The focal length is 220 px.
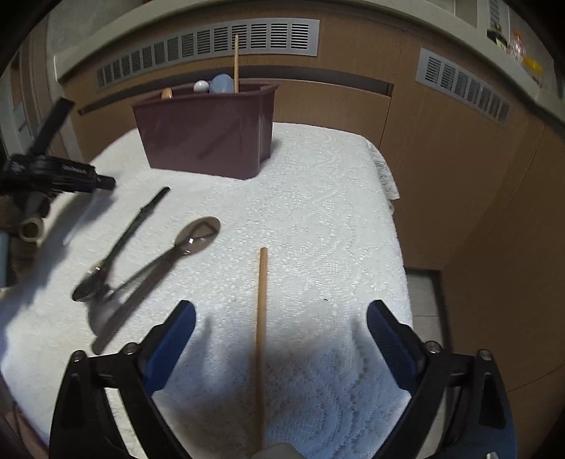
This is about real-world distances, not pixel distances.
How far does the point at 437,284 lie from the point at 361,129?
70.8 centimetres

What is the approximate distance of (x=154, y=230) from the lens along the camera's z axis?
0.632ft

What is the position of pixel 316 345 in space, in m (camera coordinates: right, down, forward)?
(0.023, 0.070, 0.131)

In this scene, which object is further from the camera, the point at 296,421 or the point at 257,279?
the point at 257,279

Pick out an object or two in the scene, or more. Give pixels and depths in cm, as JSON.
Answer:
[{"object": "maroon utensil holder", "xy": [204, 141], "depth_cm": 22.1}, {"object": "black-handled utensil", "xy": [141, 219], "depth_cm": 19.7}, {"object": "wooden chopstick", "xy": [262, 317], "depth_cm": 14.3}, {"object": "metal spoon", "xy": [196, 234], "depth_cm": 18.9}]

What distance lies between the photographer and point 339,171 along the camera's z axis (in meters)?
0.27

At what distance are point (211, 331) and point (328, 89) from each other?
0.42 metres

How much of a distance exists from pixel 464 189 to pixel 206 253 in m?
0.61

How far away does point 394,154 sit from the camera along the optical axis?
15.92 inches

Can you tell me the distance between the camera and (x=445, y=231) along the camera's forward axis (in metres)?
0.53

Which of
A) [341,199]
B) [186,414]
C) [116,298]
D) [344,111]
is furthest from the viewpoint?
[344,111]

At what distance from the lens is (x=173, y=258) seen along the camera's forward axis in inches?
6.60

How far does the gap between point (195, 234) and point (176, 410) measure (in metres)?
0.15

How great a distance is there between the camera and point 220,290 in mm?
156

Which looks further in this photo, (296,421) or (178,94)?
(178,94)

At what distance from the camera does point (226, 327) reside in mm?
137

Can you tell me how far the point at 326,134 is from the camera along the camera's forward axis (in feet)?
1.18

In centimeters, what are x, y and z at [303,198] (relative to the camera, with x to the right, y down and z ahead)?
(2.4, -4.4, 22.9)
